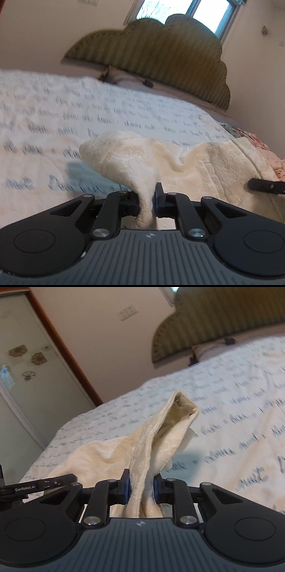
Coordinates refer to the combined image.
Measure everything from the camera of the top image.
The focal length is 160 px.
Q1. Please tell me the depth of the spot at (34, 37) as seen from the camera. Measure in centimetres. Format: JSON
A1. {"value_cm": 87.9}

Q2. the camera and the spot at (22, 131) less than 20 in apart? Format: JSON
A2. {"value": true}

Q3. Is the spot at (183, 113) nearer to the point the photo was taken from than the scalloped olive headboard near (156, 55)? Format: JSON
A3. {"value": true}

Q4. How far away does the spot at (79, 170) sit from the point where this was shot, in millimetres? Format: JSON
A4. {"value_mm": 228}

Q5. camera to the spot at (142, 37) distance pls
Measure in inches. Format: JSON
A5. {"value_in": 47.3}

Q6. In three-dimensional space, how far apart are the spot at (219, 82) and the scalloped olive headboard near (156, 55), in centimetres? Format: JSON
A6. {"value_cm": 98.0}

